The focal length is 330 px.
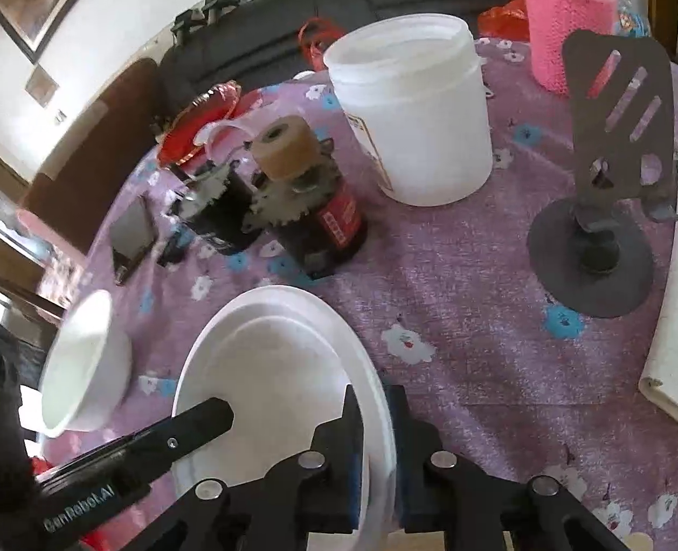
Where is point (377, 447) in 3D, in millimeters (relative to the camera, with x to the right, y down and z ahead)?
(10, 49, 86)

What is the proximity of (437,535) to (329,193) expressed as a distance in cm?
18.3

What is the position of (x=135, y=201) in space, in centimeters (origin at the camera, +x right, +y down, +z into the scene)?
(-31.5, -12.0, 43.4)

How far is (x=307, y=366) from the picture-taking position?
147 millimetres

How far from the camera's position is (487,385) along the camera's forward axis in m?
0.141

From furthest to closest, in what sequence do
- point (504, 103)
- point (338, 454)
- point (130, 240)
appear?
point (130, 240) → point (504, 103) → point (338, 454)

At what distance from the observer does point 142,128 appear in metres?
1.266

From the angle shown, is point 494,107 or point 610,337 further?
point 494,107

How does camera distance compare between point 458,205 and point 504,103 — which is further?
point 504,103

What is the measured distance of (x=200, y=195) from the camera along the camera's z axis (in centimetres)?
23.7

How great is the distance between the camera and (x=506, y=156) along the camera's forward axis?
0.205 meters

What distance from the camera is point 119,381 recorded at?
0.750ft

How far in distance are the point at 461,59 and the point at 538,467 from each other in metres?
0.198

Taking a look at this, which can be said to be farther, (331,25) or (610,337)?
(331,25)

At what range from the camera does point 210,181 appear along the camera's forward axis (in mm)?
237

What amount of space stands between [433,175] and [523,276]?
0.078 m

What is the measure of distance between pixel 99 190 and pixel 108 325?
1.294 m

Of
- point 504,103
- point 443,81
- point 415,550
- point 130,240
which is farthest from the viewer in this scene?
point 130,240

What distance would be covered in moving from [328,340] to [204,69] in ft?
4.853

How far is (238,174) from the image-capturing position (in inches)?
9.60

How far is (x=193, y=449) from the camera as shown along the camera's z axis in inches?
5.11

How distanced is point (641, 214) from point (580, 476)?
0.163 meters

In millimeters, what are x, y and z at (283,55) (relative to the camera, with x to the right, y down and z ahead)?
(-229, -841, 1048)
